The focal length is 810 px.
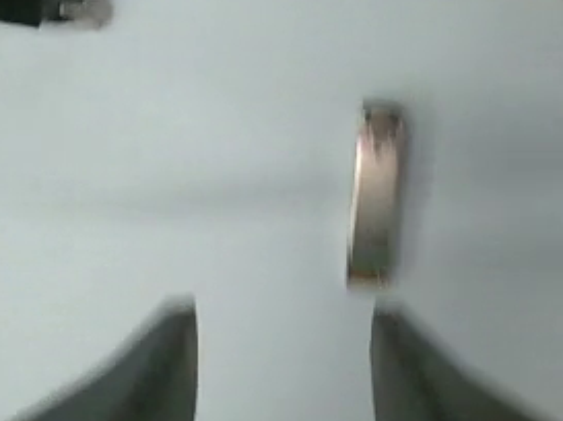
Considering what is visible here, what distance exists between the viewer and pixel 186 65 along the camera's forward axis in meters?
0.271

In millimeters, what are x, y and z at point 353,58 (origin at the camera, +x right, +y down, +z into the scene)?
(23, -48, 264)

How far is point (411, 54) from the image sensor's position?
0.262 metres

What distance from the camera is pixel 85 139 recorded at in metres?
0.277

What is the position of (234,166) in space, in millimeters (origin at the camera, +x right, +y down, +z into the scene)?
(-16, -14, 271)

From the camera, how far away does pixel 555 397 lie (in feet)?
0.862

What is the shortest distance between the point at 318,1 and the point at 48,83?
0.312ft

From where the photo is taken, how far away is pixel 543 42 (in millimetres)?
257

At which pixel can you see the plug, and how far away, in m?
(48, 7), 0.259 m

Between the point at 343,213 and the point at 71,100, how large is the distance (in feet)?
0.328

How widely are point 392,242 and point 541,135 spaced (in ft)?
0.190

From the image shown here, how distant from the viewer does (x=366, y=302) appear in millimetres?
269

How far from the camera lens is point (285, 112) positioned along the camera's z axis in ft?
0.879

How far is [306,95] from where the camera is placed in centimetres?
26.7

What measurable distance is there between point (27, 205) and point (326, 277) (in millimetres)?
107
